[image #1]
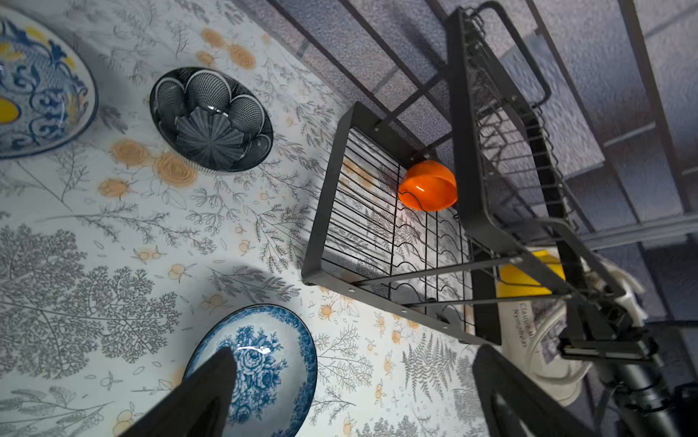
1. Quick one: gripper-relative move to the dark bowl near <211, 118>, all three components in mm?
167 mm left, 54 mm up and 245 mm forward to reach the dark bowl near <211, 118>.
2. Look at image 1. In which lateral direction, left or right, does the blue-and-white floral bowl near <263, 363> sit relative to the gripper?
My answer: left.
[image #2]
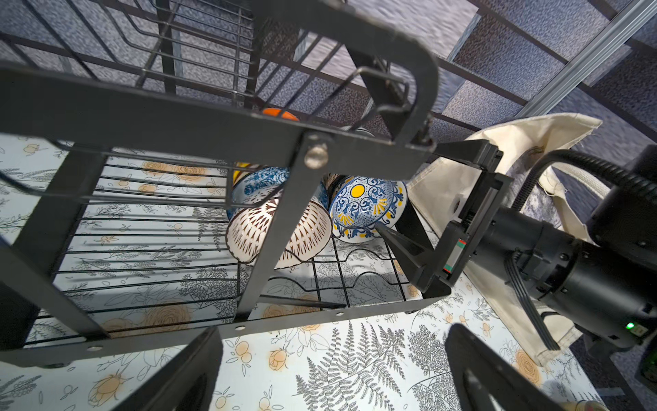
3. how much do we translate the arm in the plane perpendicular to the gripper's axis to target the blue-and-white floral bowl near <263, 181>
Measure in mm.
The offset is 68 mm left and 4 mm up.
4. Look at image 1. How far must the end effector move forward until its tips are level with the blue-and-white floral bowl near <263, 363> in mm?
Something like 103 mm.
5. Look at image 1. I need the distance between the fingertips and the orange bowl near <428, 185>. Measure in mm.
421 mm, roughly.
